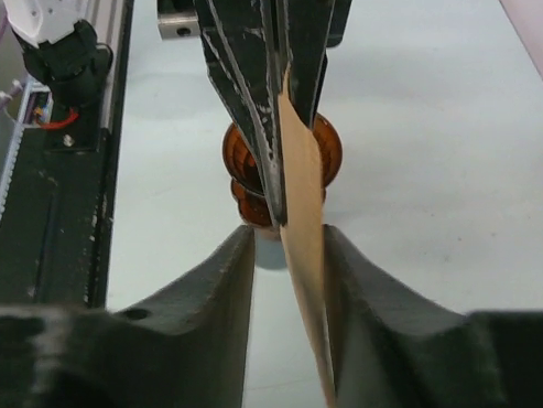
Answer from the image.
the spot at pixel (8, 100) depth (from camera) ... 65cm
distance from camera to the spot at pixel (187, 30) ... 19cm
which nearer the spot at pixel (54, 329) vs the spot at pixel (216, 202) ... The spot at pixel (54, 329)
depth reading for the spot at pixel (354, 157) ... 62cm
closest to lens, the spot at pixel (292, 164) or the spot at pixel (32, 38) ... The spot at pixel (292, 164)
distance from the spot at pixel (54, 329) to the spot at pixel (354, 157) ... 61cm
